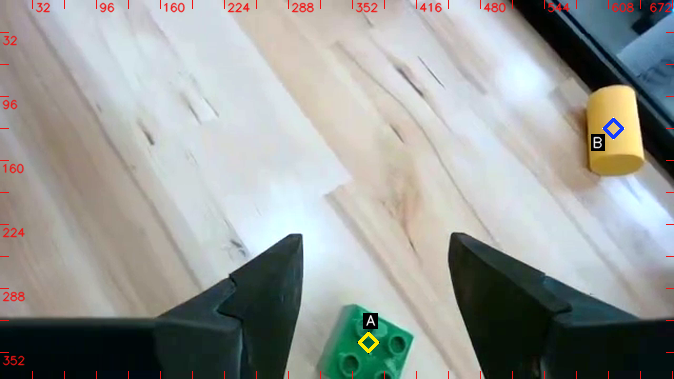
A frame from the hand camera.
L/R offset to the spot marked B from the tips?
right 178 mm
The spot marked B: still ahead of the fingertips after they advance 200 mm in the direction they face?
no
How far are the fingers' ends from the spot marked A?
65 mm
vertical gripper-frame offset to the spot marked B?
up 14 mm
